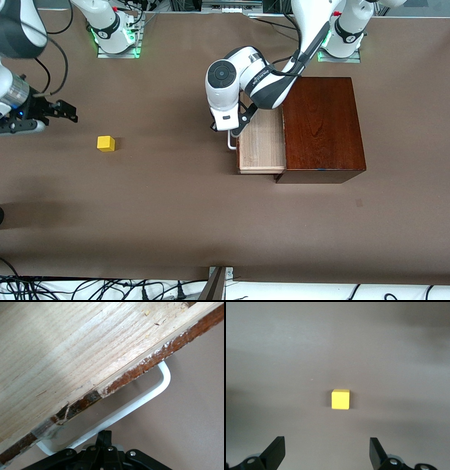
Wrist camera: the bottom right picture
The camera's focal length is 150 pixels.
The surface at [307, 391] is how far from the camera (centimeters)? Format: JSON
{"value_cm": 46.6}
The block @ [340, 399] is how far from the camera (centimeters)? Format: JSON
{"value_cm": 42.1}
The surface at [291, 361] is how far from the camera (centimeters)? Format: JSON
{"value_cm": 45.5}
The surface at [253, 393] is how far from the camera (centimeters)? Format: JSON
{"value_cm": 48.4}
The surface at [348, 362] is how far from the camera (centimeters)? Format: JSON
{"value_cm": 44.0}
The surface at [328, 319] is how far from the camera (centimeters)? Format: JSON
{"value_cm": 42.6}
